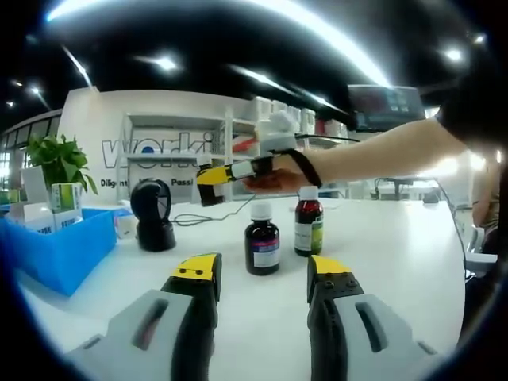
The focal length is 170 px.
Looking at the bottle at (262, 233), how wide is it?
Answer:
4.3 centimeters.
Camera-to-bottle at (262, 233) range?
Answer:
20.4 centimeters.
